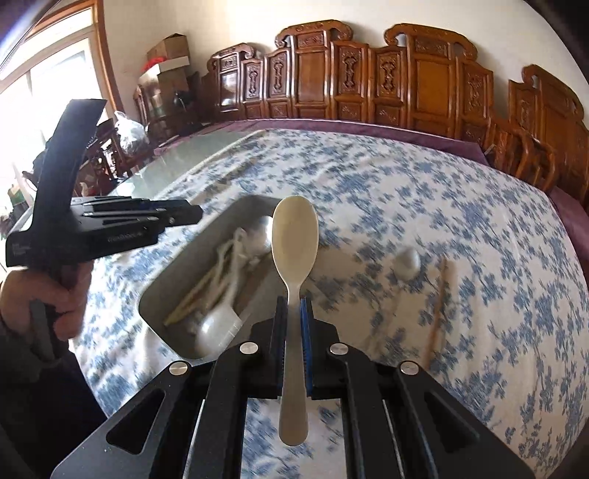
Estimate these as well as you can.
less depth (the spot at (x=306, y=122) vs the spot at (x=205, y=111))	the spot at (x=306, y=122)
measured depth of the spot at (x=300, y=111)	124 centimeters
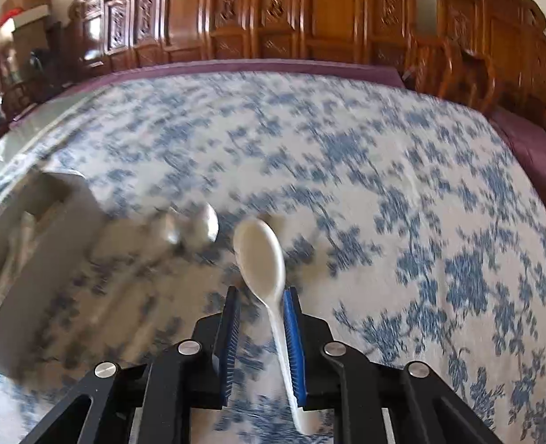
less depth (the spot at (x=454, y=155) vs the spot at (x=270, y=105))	the spot at (x=454, y=155)
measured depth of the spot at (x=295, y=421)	13 centimeters
